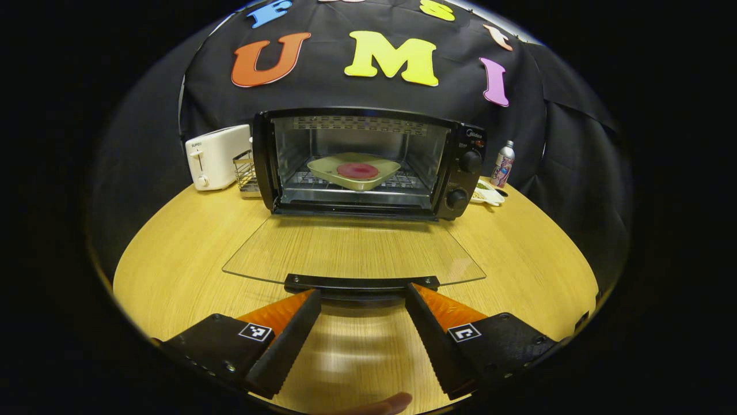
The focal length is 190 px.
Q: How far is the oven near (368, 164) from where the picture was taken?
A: 13.4 inches
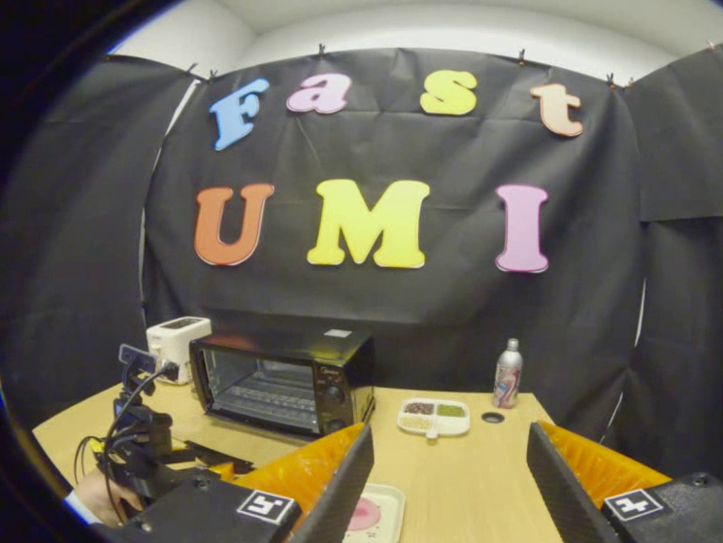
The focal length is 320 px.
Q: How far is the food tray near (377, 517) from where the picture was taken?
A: 12.1 inches
